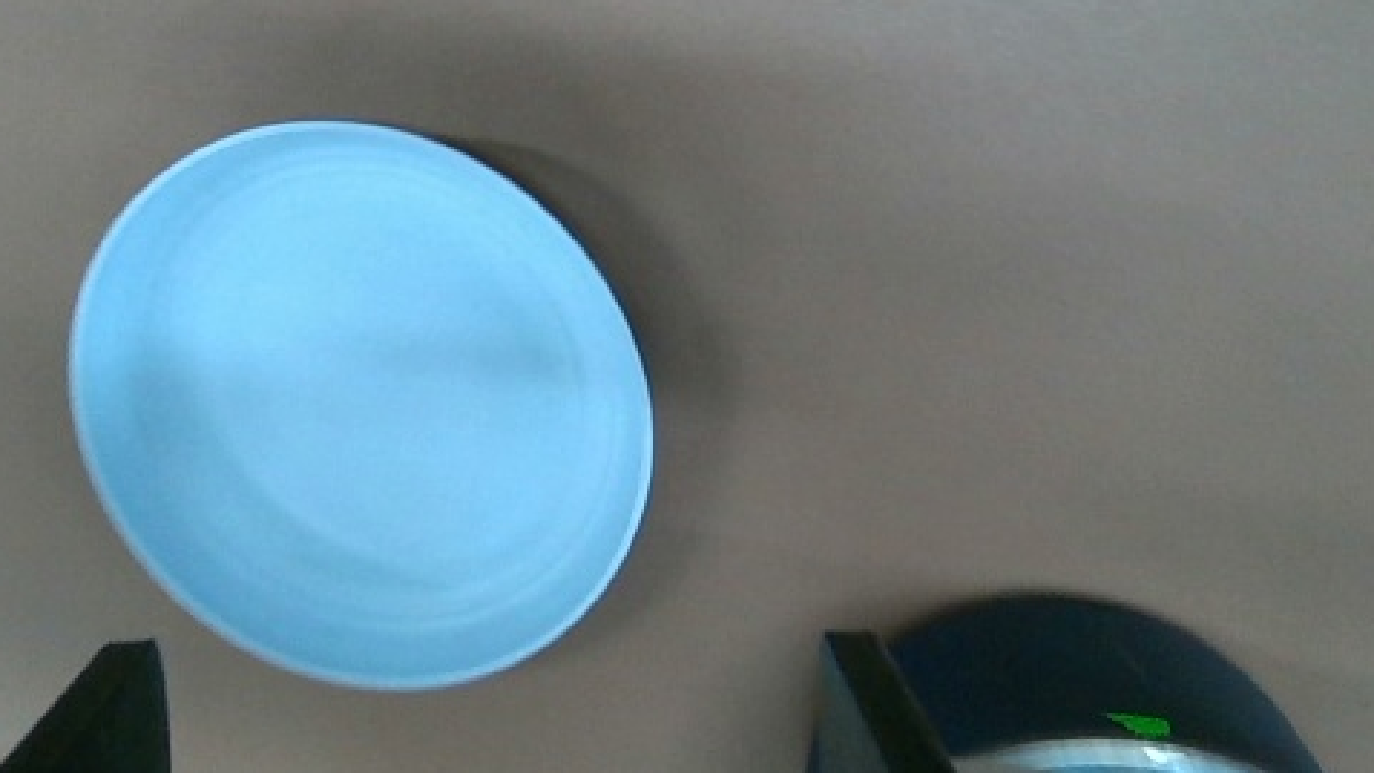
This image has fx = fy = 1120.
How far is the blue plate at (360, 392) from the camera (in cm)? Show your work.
Actual span ≈ 19.4 cm
Edges: (145, 190), (574, 619)
Span in pixels = sqrt((574 - 145)^2 + (619 - 190)^2) = 607 px
Distance from the camera = focal length * actual span / span in pixels = 1120 * 19.4 / 607 = 35.8 cm
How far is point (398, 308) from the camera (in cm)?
37.3
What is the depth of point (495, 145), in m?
0.359
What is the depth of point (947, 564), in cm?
35.5
